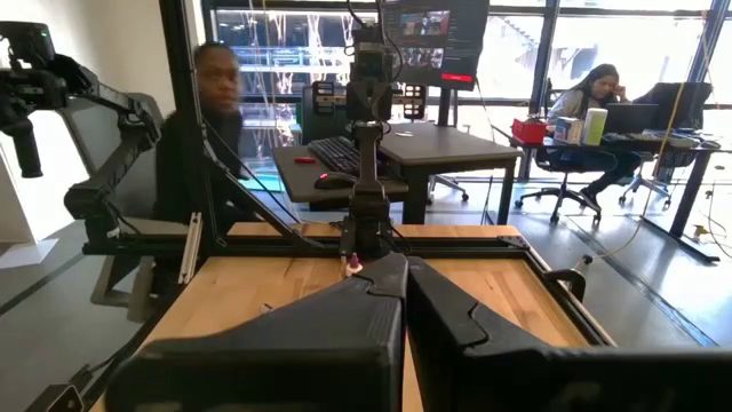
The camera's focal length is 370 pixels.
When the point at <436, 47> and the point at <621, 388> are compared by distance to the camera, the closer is the point at <621, 388>.
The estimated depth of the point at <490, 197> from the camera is 3.41 meters.
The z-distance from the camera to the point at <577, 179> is 3.33 meters.
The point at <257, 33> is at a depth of 3.36 meters.
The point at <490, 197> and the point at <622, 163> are 1.05 meters apart.
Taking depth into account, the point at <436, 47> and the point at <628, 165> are 2.45 meters apart.
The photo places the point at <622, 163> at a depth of 2.88 meters.
